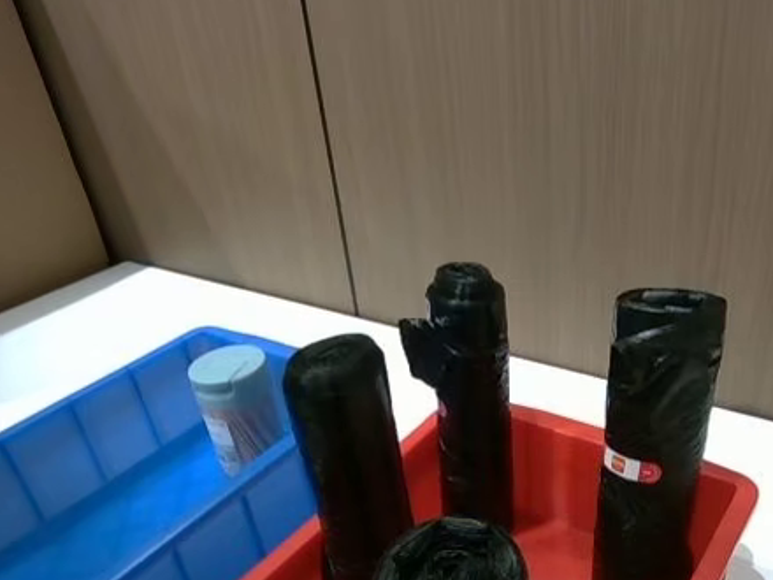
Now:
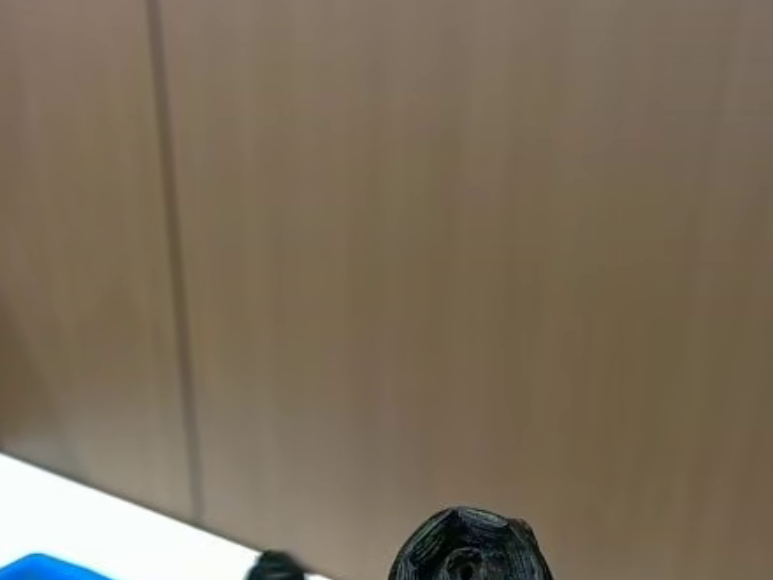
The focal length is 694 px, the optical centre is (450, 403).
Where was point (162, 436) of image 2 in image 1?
[310, 220]
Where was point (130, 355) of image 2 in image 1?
[269, 131]
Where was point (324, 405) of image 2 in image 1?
[485, 147]
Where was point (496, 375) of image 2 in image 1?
[702, 62]
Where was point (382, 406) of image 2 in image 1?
[555, 135]
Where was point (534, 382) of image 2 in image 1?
[756, 60]
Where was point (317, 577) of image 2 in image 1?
hidden
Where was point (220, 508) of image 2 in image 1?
[377, 292]
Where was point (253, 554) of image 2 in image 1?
hidden
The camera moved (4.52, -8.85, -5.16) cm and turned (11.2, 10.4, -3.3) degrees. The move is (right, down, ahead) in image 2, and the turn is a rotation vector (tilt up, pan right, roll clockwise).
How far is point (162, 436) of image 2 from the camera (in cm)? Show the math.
Match in image 1: (310, 220)
Lens distortion: small
With the camera's turn undone = (310, 220) rotated by (-11.2, -10.4, 3.3) degrees = (187, 343)
Shift in y = 343 - 436 = -93 px
Pixels from centre = 343 - 403 = -60 px
Depth = (focal length · move down - pixels from centre · move ahead) / shift = (694 · (-8.85) - (-60) · (-5.16)) / (-93) = (-6141.9 - 309.6) / (-93) = -6451.5 / (-93) = 69.4 cm
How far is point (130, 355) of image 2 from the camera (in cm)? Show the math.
Match in image 1: (269, 131)
Lens distortion: small
With the camera's turn undone = (269, 131) rotated by (-11.2, -10.4, 3.3) degrees = (154, 253)
Shift in y = 253 - 355 = -102 px
Pixels from centre = 253 - 403 = -150 px
Depth = (focal length · move down - pixels from centre · move ahead) / shift = (694 · (-8.85) - (-150) · (-5.16)) / (-102) = (-6141.9 - 774) / (-102) = -6915.9 / (-102) = 67.8 cm
